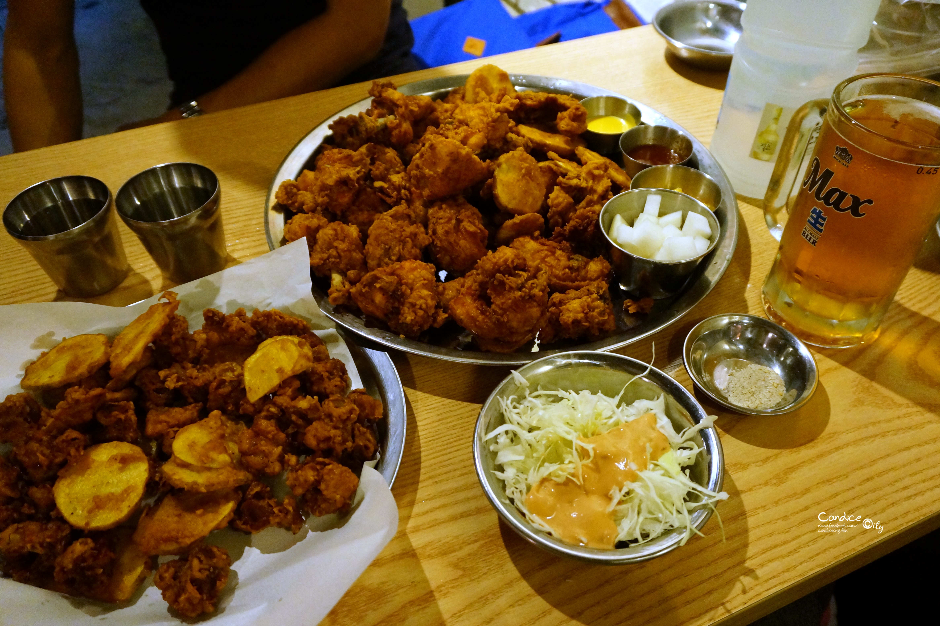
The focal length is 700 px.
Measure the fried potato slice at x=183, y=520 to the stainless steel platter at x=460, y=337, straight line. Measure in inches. Approximately 8.1 in.
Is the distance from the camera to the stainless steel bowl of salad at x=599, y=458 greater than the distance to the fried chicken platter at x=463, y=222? No.
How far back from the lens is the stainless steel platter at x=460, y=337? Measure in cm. Approximately 48.2 cm.
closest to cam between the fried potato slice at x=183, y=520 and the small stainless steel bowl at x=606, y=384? The fried potato slice.
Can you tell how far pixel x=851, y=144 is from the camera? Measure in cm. Approximately 40.1 cm.
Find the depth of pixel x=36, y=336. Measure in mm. Approximately 432 mm.
